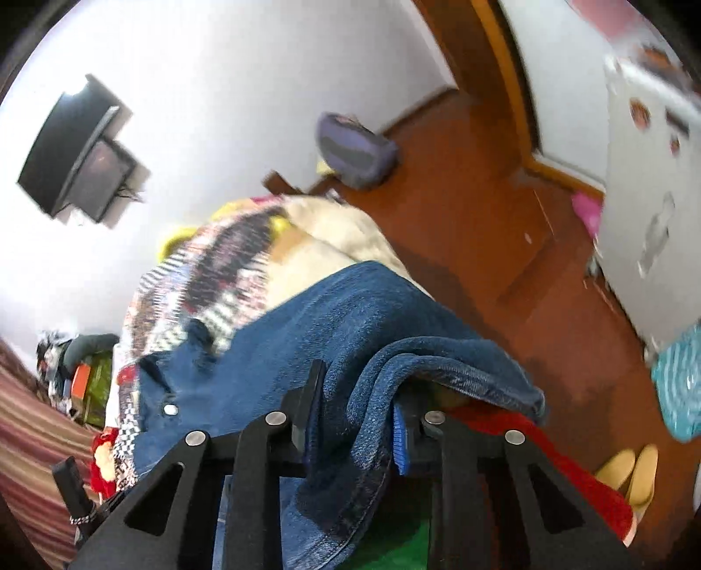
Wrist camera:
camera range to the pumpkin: Can't see any pumpkin
wooden floor in view: True
purple bag in frame: True
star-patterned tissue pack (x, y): Not in frame
